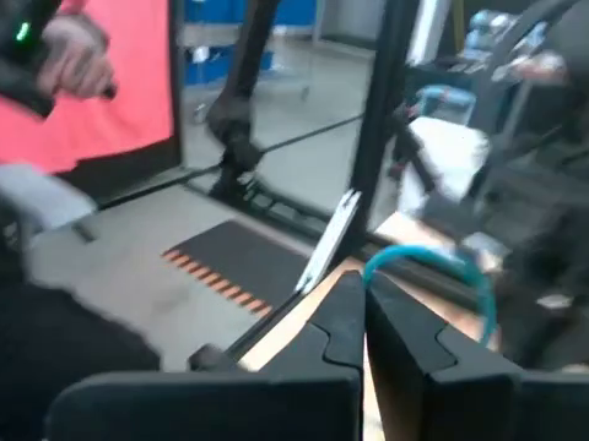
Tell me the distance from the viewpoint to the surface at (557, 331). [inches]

7.7

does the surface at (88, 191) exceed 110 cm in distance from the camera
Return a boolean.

True

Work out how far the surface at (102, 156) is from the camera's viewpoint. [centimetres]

214.6

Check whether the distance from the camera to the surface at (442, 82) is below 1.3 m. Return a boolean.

False

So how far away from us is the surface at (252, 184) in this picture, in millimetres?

703

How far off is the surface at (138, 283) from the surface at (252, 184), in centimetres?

122.9

